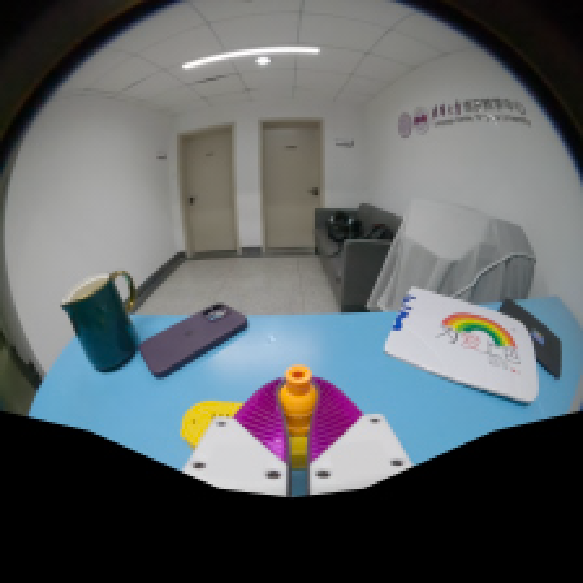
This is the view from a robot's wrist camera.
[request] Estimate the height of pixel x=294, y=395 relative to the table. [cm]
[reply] 9.6
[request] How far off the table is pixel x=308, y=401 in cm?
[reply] 9.2
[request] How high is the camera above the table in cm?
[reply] 20.7
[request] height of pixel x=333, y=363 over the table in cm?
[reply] 0.0
